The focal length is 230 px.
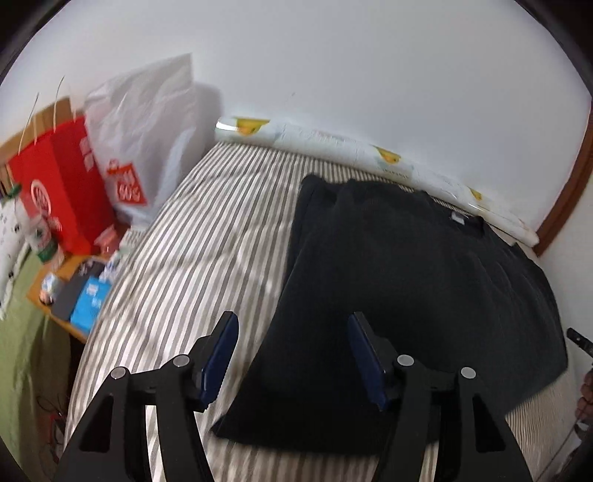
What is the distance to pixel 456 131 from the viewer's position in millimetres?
315

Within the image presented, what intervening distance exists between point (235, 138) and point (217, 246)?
0.223 m

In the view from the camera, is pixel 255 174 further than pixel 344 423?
Yes

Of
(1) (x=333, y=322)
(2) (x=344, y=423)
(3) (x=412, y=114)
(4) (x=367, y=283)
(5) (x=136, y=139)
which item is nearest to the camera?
(2) (x=344, y=423)

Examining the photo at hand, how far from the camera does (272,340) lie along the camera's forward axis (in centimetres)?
13.8

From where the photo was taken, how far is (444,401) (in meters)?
0.058

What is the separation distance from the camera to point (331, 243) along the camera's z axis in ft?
0.650

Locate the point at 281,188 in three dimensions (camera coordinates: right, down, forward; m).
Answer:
(-0.016, -0.087, 0.278)

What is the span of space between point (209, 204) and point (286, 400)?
20.7 cm

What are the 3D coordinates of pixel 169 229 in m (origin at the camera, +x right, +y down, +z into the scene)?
(-0.124, -0.028, 0.203)

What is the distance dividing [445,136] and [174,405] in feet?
1.706

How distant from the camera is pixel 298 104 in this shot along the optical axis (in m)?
0.333

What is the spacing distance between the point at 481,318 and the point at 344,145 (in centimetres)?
31.6

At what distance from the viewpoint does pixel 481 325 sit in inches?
6.62

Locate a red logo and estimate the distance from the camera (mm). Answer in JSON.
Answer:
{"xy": [129, 186], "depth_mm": 309}

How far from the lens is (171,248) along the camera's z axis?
0.190 metres

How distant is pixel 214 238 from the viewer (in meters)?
0.207

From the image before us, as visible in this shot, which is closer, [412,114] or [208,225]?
[208,225]
